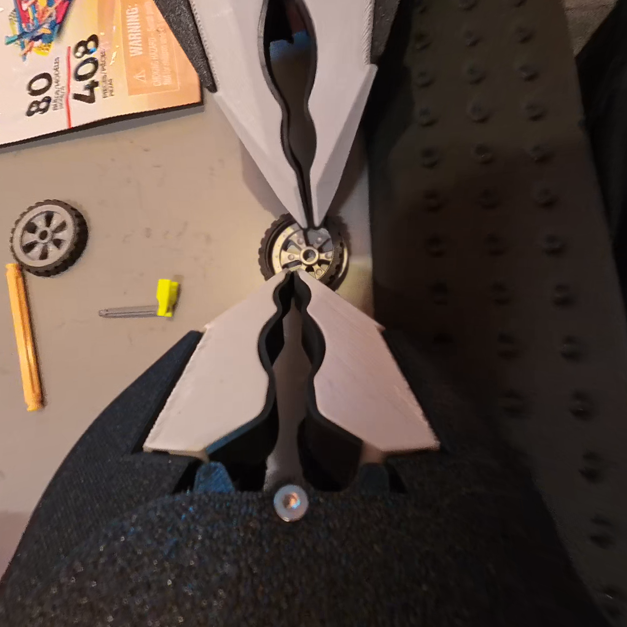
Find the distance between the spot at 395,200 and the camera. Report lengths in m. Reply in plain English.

Relative to the camera, the spot at 395,200 sits at a depth of 0.144 metres.

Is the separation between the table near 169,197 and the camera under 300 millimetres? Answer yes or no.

Yes

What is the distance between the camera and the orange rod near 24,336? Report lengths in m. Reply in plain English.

From where the picture was taken, the orange rod near 24,336 is about 0.161 metres away.

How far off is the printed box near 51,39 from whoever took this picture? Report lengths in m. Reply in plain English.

Measured from the camera, the printed box near 51,39 is 0.189 metres away.

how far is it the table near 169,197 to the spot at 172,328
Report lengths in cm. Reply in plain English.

The segment joining the table near 169,197 and the spot at 172,328 has a length of 7.7 centimetres.

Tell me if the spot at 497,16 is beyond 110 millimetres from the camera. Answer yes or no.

Yes

